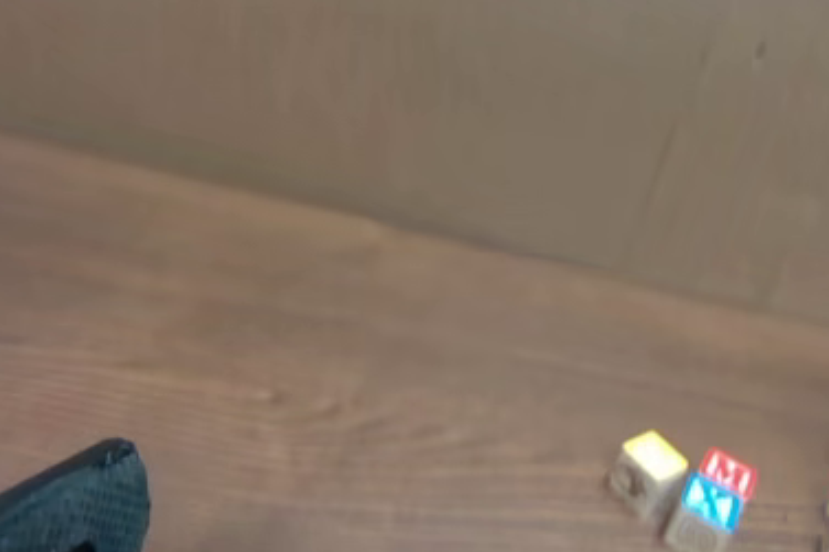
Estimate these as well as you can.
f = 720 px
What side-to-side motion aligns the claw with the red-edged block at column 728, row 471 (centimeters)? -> Right 13.0 cm.
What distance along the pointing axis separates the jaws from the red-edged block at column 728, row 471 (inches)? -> 9.6 in.
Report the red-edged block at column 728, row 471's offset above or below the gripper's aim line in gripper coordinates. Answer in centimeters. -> Down 24.1 cm.
